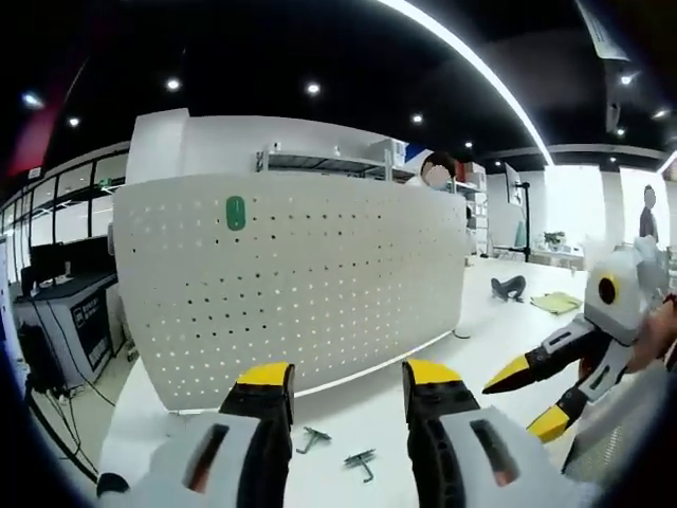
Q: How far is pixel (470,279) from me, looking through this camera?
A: 107.8 centimetres.
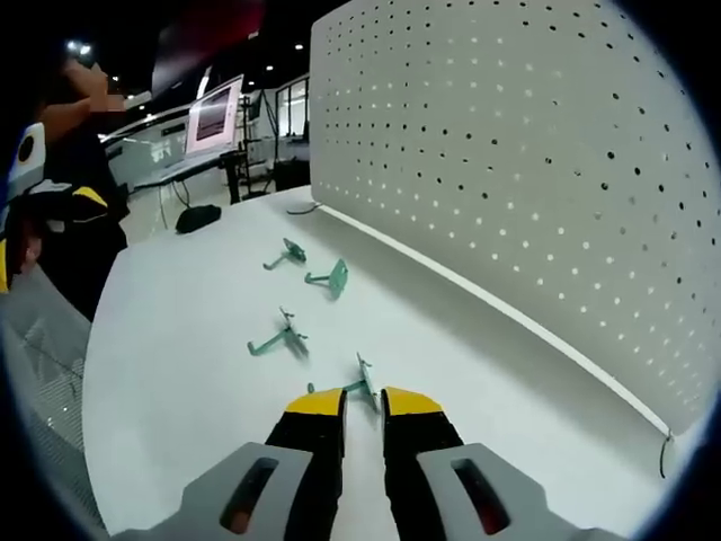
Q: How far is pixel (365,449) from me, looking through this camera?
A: 11.4 centimetres.
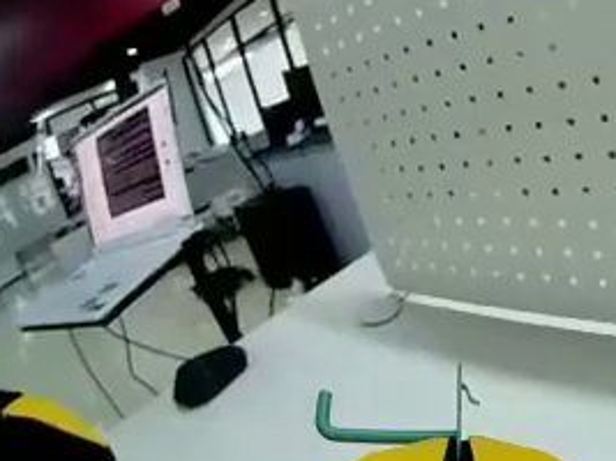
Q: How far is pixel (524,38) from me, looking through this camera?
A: 28.3 centimetres.
